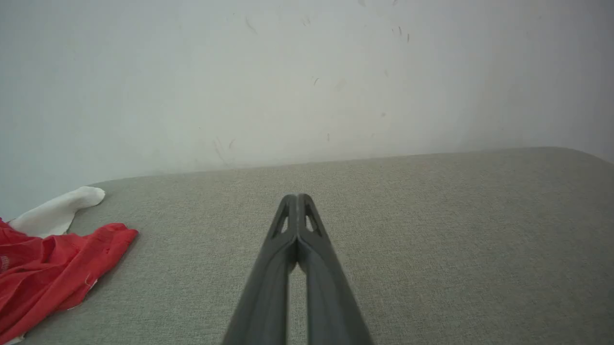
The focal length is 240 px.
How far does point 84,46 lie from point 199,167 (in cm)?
31.4

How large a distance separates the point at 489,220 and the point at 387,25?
0.37m

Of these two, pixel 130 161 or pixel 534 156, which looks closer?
pixel 534 156

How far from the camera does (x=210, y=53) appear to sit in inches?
17.28

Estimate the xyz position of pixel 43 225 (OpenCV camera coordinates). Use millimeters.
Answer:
(-354, 72, 302)

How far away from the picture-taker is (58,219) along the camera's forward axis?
32.2 cm

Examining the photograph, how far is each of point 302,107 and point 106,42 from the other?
0.38 m

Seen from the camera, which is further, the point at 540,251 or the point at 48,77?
the point at 48,77

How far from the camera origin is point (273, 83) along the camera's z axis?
481mm

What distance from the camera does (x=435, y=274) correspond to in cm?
23.2

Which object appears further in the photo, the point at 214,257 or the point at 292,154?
the point at 292,154

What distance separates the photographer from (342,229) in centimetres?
28.3

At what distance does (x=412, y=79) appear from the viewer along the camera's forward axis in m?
0.50

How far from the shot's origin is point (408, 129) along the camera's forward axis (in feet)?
1.86

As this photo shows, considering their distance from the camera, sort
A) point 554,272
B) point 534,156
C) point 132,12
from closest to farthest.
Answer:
1. point 554,272
2. point 132,12
3. point 534,156

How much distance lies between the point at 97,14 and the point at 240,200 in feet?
1.37

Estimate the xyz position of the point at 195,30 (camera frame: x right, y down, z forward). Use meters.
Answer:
(-0.199, -0.255, 0.414)

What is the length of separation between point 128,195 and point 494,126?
2.614ft

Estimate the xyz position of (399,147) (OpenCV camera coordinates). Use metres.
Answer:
(0.230, -0.061, 0.596)

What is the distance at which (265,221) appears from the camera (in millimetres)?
301

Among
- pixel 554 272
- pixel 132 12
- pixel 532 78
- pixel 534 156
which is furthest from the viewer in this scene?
pixel 532 78

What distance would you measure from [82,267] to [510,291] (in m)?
0.41

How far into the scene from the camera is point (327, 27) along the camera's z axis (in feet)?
1.41
